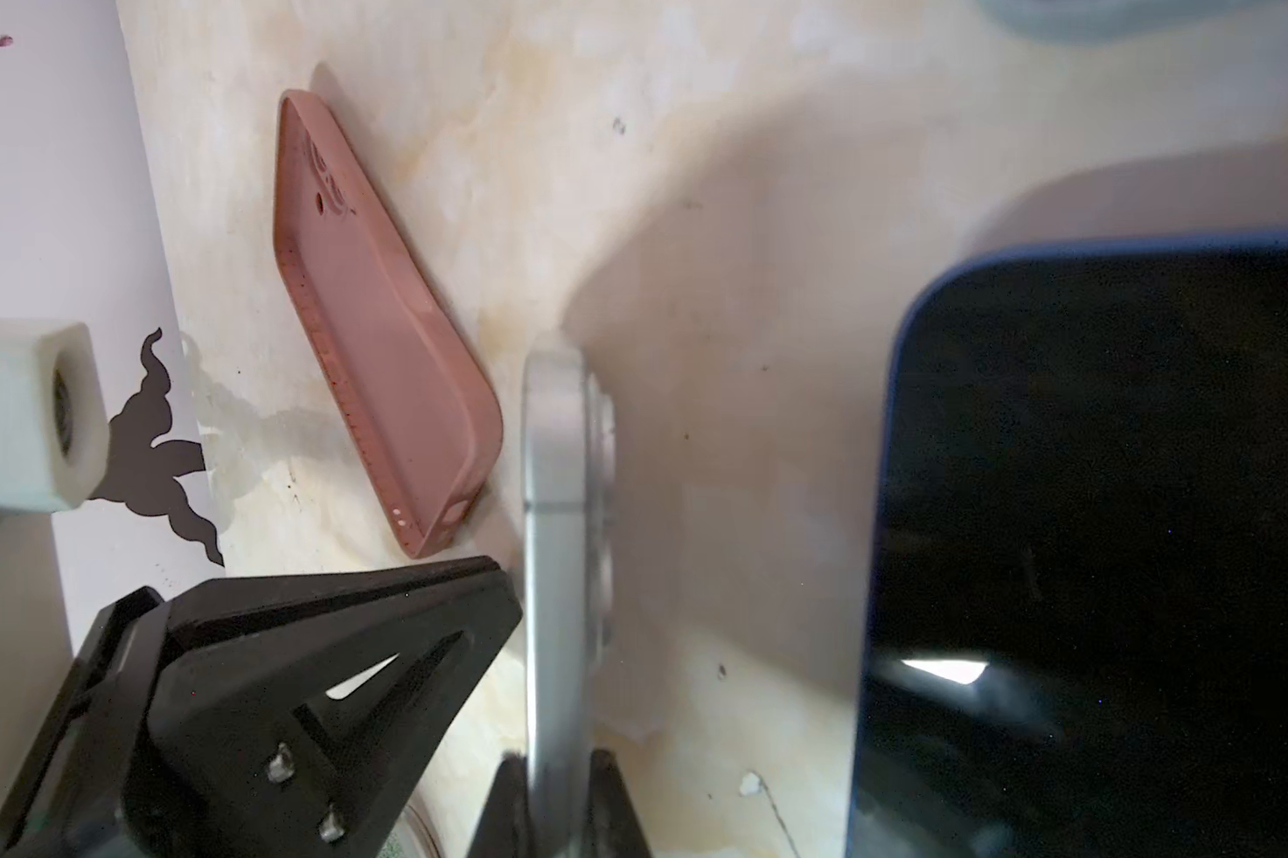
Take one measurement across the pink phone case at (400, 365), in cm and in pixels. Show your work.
Real size ≈ 15.8 cm
Edge pixels: (283, 97), (465, 513)
Apparent size = √((465 - 283)² + (513 - 97)²) = 454 px
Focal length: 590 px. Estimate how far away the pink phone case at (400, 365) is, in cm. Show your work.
Distance = focal length × real size / apparent size = 590 × 15.8 / 454 = 20.5 cm
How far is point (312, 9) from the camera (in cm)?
20.3
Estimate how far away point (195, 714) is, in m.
0.116
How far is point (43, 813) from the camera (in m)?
0.104
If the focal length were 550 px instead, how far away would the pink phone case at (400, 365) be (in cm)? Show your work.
Distance = focal length × real size / apparent size = 550 × 15.8 / 454 = 19.1 cm
